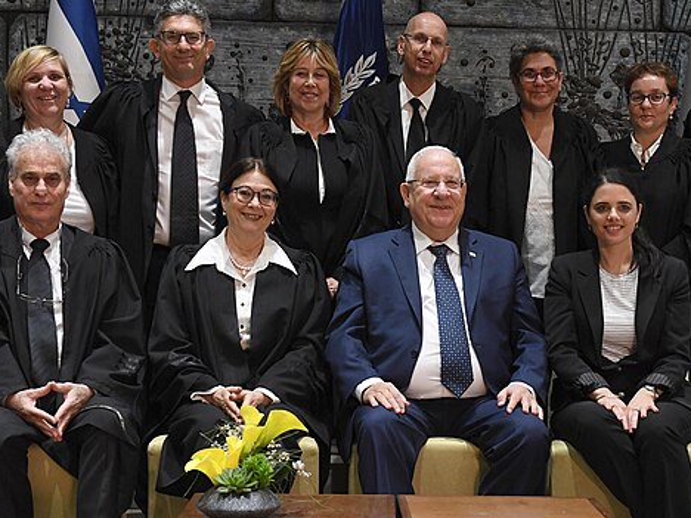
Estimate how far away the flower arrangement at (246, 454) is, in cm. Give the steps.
Endpoints: (185, 465), (301, 464)
Physical span: about 28.9 cm
Apparent span = sqrt((301 - 185)^2 + (465 - 464)^2) = 116 px
Focal length: about 1260 px
Depth = focal length * physical span / apparent span = 1260 * 28.9 / 116 = 313.9 cm
